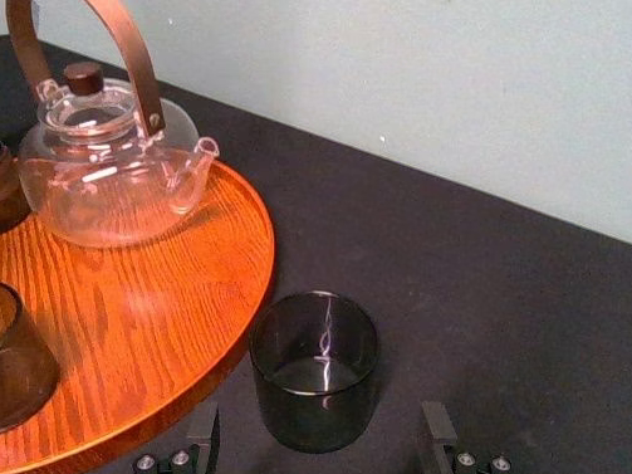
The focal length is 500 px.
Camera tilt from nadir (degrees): 51 deg
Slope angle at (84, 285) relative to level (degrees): 0 deg
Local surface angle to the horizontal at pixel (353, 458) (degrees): 0 deg
